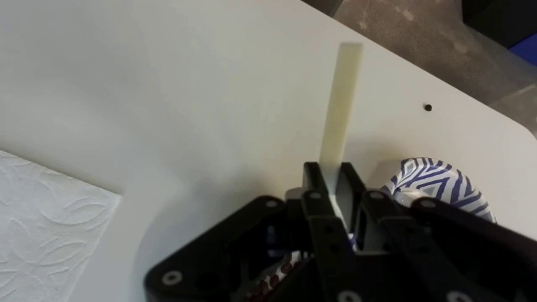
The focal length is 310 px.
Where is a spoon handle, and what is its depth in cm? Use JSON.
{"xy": [342, 100], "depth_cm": 15.0}
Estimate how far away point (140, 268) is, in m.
0.207
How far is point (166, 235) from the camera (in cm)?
22.0
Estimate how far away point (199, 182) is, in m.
0.241
